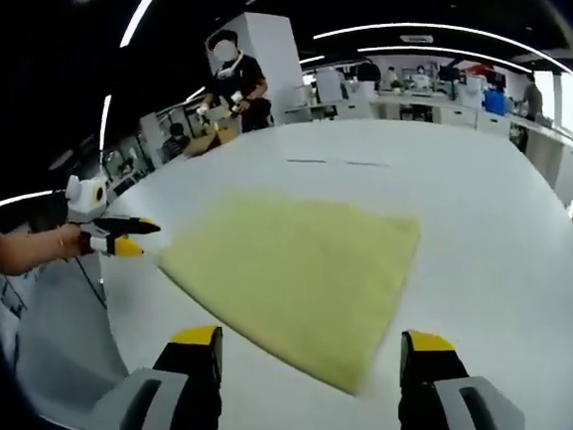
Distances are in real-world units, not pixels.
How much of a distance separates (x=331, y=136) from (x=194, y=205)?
52.4 cm

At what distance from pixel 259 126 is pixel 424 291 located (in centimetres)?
162.6

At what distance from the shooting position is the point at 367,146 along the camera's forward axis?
0.550 metres

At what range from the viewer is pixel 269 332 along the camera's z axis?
17.8 cm

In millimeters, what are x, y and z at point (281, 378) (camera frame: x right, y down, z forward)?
(-8, 134, 135)

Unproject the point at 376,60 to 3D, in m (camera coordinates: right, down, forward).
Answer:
(2.440, -4.647, 4.518)

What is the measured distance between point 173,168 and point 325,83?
193.4 centimetres

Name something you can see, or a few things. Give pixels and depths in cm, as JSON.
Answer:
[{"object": "garment", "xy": [298, 274], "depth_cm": 23.1}]

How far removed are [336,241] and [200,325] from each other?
0.195 metres

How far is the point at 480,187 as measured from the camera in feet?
0.890

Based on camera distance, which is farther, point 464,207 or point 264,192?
point 264,192

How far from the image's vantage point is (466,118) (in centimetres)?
133.4

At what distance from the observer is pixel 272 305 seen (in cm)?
20.5

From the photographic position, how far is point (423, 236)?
22.3 centimetres

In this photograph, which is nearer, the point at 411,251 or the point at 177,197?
the point at 411,251

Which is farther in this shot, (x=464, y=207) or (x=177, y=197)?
(x=177, y=197)

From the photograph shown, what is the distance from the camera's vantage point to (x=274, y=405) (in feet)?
0.379

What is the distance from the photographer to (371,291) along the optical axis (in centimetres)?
18.5
